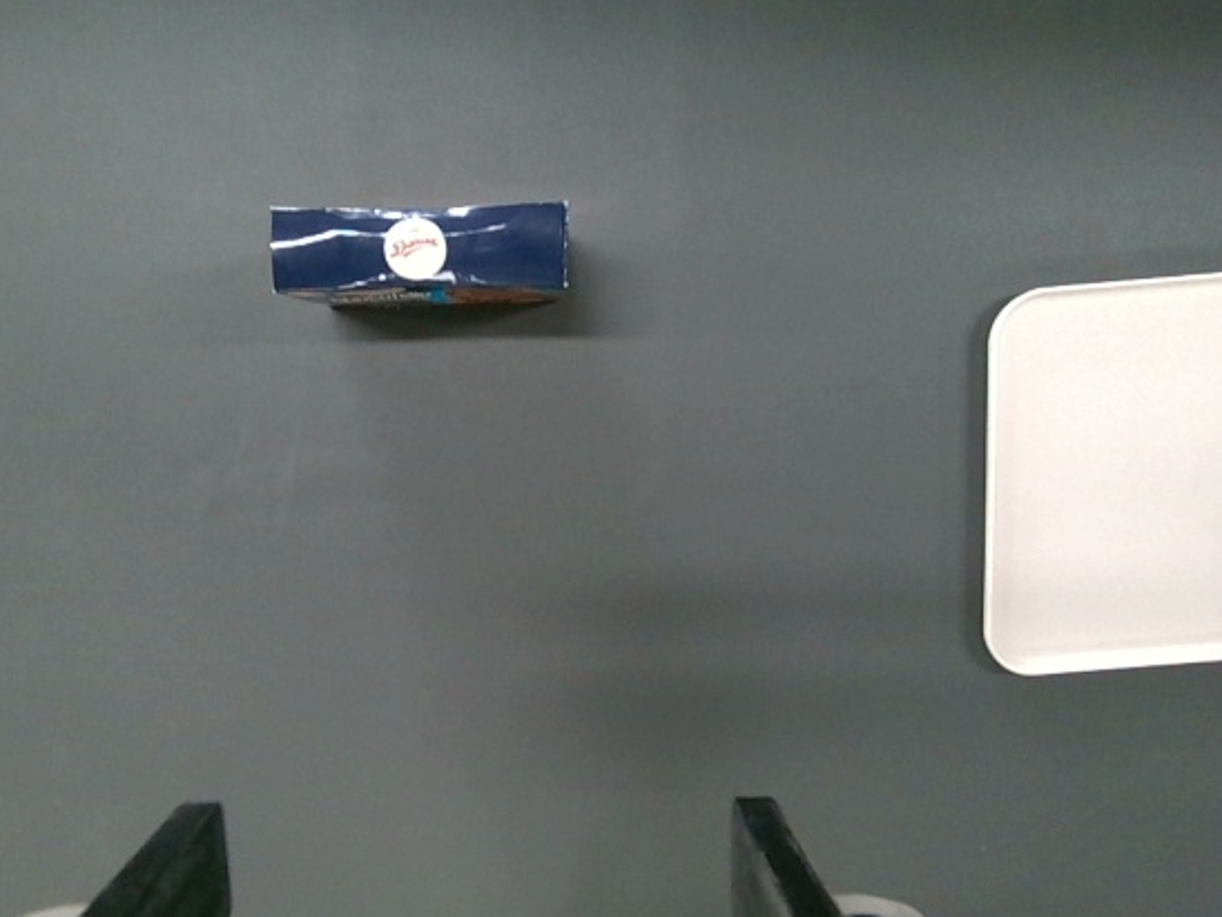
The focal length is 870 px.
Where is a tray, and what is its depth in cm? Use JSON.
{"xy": [1133, 465], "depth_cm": 57.8}
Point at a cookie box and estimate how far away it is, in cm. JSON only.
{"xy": [420, 253], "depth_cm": 44.3}
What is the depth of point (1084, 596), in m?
0.598
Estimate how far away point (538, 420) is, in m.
0.568
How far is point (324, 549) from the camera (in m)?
0.582
